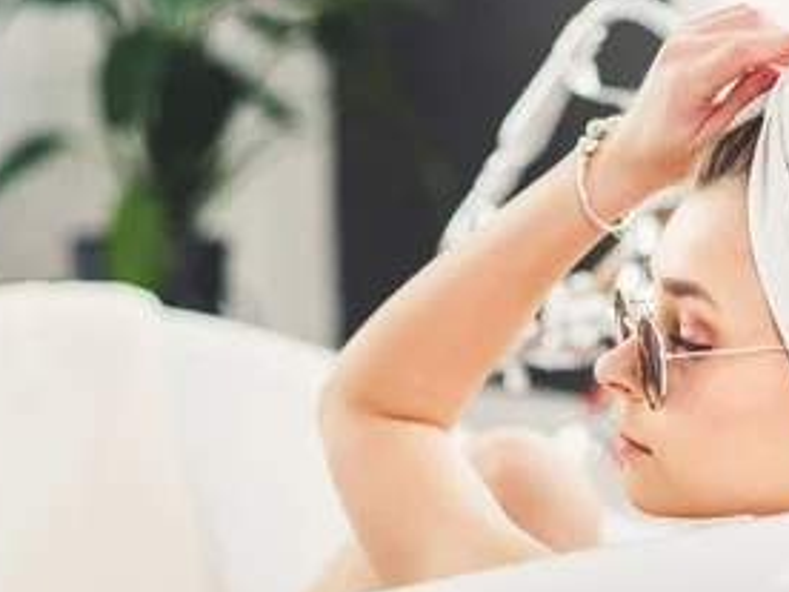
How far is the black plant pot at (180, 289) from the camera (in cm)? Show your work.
Endpoints: (72, 270), (227, 275)
Real size ≈ 25.9 cm
Size in pixels = √((227 − 72)² + (275 − 270)²) = 155 px
Focal length ≈ 2220 px
Distance from the camera = focal length × real size ÷ size in pixels = 2220 × 25.9 ÷ 155 = 371.0 cm
